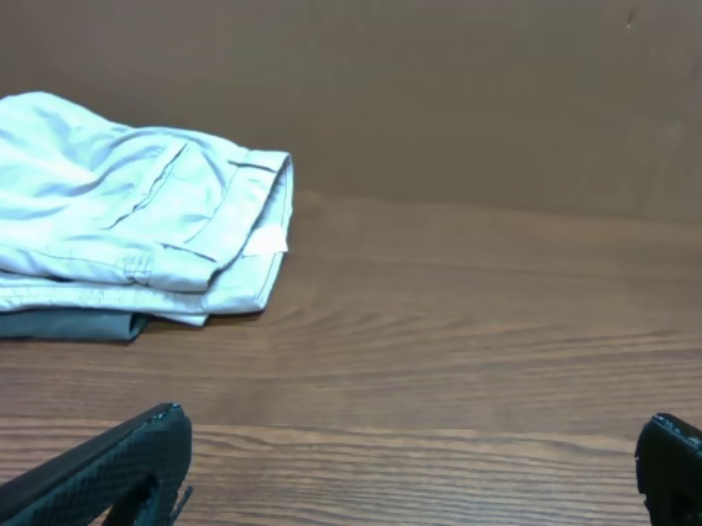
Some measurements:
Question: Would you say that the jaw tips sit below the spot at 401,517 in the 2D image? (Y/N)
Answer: N.

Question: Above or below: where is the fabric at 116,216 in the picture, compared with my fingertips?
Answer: Above.

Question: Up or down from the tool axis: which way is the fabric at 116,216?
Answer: Down.

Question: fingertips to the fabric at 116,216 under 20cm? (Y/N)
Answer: N.

